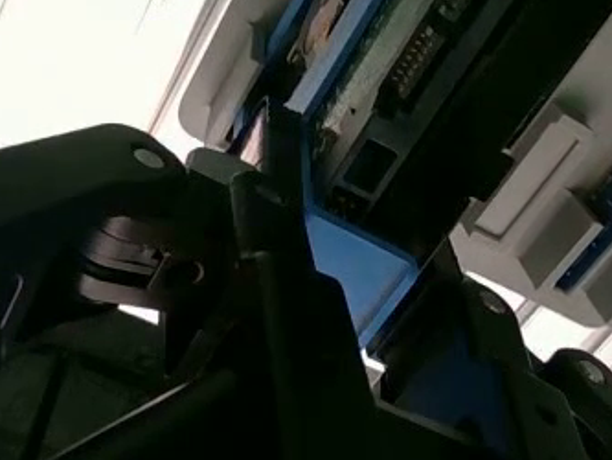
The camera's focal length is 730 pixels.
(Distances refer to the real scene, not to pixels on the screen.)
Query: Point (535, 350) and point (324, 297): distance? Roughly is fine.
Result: Estimated: 265 millimetres.
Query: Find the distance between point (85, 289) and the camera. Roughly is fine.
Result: 111 millimetres from the camera.
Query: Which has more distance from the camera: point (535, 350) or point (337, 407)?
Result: Point (535, 350) is further away.
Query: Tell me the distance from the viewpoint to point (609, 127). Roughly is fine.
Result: Depth: 273 millimetres.
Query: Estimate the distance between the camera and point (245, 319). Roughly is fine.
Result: Estimated at 94 millimetres.
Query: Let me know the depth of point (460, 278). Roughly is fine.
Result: I'd estimate 131 millimetres.
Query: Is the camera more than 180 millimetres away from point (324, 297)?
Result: No
